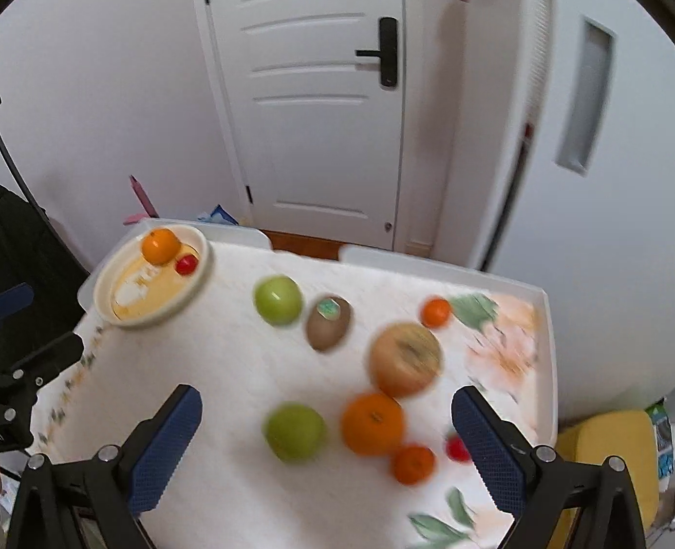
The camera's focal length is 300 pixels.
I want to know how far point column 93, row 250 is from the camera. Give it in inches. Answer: about 28.3 in
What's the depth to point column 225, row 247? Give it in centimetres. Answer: about 43.3 cm
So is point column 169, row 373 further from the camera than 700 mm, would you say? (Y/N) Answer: N
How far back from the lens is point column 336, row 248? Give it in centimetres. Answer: about 152.2 cm
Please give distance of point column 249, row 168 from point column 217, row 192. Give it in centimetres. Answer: about 19.4 cm
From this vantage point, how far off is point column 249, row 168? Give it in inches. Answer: about 53.8 in
